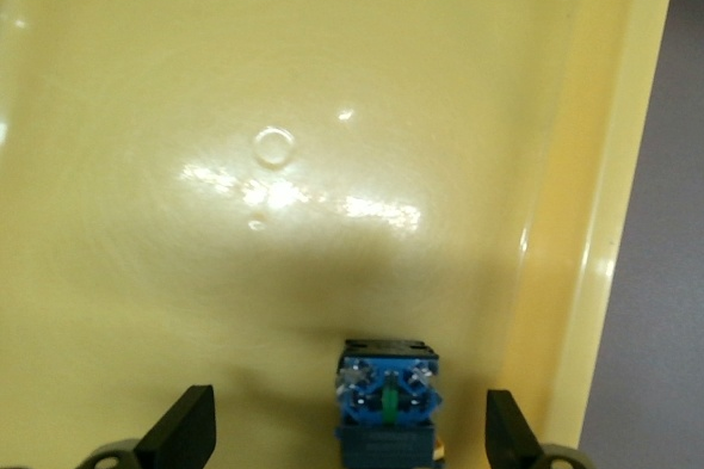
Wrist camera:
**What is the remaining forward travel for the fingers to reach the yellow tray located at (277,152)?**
Approximately 2.9 centimetres.

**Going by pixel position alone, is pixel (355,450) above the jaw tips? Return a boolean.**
False.

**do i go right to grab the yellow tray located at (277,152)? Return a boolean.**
False

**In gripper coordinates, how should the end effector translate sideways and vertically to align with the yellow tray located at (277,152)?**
Left: 3.1 centimetres and up: 8.9 centimetres.

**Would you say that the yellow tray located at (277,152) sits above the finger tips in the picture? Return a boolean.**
True.

